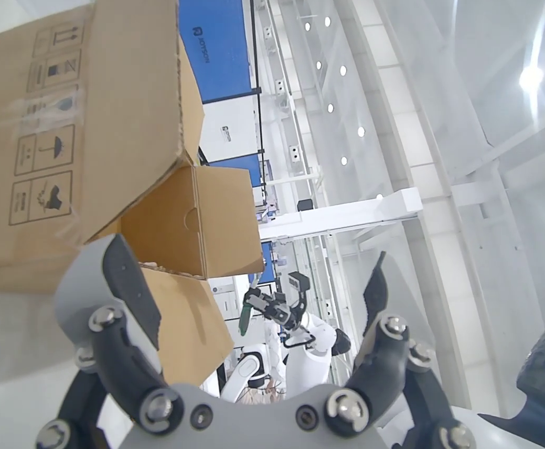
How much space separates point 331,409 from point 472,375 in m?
6.314

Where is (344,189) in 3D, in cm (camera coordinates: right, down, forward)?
(181.6, -86.9, 655.7)

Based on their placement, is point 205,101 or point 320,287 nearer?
point 205,101

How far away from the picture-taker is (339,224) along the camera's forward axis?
19.069ft

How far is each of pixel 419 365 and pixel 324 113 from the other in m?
7.562

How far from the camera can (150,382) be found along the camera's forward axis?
6.3cm

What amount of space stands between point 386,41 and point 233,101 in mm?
4151

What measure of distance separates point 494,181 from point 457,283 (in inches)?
74.60

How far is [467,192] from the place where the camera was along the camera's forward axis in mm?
4696

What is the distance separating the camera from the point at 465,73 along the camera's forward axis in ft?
13.749

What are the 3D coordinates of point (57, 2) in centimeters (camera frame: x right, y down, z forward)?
(-117.8, -123.2, 125.3)

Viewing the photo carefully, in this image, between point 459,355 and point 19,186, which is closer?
point 19,186

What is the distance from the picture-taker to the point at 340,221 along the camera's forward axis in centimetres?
581.0

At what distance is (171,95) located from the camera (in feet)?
0.328

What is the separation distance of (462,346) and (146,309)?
19.842ft

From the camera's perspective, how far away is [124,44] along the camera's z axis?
143 millimetres

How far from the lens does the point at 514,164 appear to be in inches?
156.15

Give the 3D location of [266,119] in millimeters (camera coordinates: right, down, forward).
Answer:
(-152, -2724, 6669)

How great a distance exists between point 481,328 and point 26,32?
20.829ft

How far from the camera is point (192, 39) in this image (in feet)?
7.512

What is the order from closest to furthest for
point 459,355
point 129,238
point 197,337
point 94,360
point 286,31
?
point 94,360
point 197,337
point 129,238
point 459,355
point 286,31

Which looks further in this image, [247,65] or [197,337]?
[247,65]

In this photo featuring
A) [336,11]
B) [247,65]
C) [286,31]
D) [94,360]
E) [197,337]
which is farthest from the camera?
[286,31]
